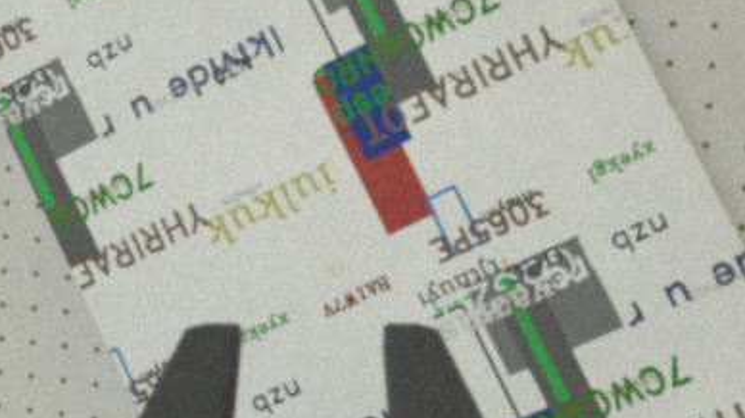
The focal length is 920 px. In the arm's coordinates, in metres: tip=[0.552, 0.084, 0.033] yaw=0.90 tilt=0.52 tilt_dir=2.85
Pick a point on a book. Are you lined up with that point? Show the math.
Book: pixel (429, 163)
Going straight down, the gripper lands at: (393, 233)
Offset right in the image ≈ 0.008 m
Offset up in the image ≈ 0.016 m
Image right, in the arm's axes = (cos(yaw), sin(yaw)) = (cos(0.90), sin(0.90)) = (0.622, 0.783)
Image up, in the arm's axes = (-sin(yaw), cos(yaw)) = (-0.783, 0.622)
Move = offset right · image right + offset up · image up = 0.008 · (0.622, 0.783) + 0.016 · (-0.783, 0.622) = (-0.008, 0.016) m
Target = tip + move = (0.552, 0.084) + (-0.008, 0.016) = (0.544, 0.100) m
Distance to move = √((-0.008)² + 0.016²) = 0.018 m
Lined up (within 0.02 m)? 0.018 < 0.02, so yes
